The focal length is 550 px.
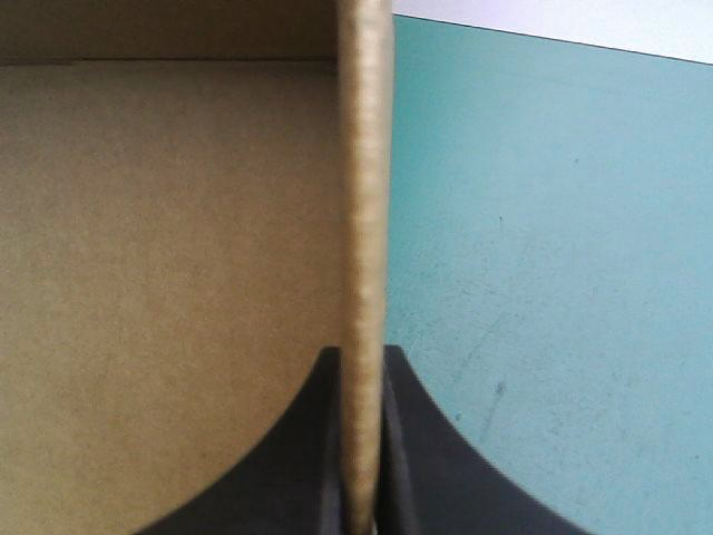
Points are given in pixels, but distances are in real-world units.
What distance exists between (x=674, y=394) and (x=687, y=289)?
8.4cm

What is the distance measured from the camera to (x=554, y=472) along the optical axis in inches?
15.10

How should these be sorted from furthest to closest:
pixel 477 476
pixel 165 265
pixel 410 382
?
pixel 165 265 → pixel 410 382 → pixel 477 476

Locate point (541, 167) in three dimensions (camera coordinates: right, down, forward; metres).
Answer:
(0.167, -0.066, 0.495)

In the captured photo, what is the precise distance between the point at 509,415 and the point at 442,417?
13.62 inches

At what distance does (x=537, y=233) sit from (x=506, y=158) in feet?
0.264

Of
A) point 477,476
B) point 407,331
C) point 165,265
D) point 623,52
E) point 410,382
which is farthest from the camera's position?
point 623,52

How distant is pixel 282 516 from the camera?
0.203ft

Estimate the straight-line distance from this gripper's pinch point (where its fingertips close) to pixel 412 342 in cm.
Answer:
32.5

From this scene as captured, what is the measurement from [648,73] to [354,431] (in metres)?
0.553

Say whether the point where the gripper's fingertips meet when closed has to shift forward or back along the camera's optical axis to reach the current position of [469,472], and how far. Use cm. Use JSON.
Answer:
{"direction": "back", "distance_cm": 4.8}

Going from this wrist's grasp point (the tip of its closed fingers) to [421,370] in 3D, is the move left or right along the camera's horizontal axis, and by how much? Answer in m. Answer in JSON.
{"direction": "right", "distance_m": 0.050}

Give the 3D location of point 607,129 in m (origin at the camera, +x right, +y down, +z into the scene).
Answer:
(0.229, -0.101, 0.503)

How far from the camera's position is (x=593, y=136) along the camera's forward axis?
502 mm

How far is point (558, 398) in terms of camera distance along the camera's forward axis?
40.5cm

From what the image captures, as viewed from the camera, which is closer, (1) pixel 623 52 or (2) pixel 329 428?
(2) pixel 329 428

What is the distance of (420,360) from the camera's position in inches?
17.02

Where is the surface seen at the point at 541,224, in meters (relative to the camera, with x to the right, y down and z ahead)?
(0.159, -0.015, 0.470)

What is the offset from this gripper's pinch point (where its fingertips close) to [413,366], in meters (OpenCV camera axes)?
(0.044, 0.065, 0.308)

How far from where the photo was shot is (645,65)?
529 mm

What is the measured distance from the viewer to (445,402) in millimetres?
415

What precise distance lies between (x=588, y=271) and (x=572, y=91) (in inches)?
7.36

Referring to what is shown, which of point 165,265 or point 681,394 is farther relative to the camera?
point 681,394

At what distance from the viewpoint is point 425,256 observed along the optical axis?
47.2 centimetres

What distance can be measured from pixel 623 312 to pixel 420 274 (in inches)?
6.21

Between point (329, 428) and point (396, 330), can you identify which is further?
point (396, 330)

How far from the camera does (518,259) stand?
45.9cm
